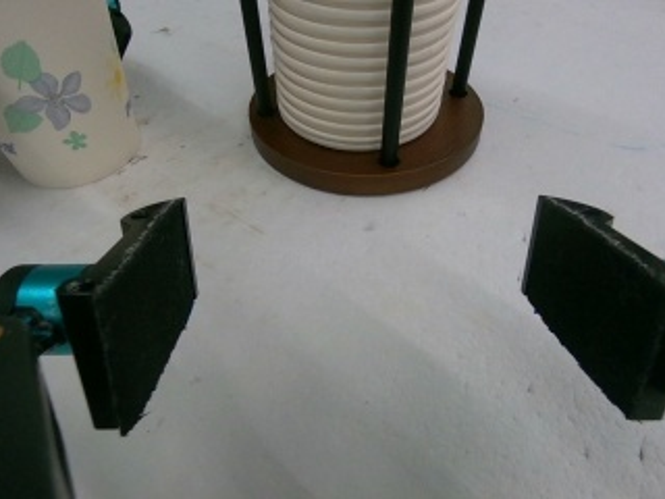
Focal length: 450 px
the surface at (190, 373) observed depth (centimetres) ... 13.0
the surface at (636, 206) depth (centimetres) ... 17.6
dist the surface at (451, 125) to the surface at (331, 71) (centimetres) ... 6.3
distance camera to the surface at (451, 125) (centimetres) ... 19.5
